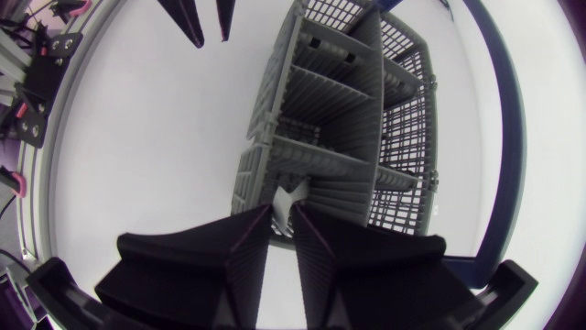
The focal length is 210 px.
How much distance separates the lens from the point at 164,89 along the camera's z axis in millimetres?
206

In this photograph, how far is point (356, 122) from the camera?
167 millimetres

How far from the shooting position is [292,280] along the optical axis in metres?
0.223

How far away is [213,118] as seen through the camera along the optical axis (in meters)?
0.219

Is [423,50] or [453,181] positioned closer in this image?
[423,50]

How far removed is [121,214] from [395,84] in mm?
327

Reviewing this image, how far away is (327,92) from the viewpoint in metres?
0.159

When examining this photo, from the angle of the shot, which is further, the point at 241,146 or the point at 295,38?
the point at 241,146

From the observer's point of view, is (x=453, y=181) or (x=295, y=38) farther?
(x=453, y=181)

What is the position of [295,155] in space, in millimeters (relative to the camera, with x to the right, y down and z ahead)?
(7, 1, 134)

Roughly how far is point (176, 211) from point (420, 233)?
0.245 meters

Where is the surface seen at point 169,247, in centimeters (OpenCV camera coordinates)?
(-2.5, 2.0, 3.7)

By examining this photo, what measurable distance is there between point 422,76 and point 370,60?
7.2 cm

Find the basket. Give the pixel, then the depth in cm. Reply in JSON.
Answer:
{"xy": [339, 102], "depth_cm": 17.0}

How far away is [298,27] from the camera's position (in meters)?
0.132

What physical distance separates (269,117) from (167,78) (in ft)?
0.580

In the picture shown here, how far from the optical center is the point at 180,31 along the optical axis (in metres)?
0.217

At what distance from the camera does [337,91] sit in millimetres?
153
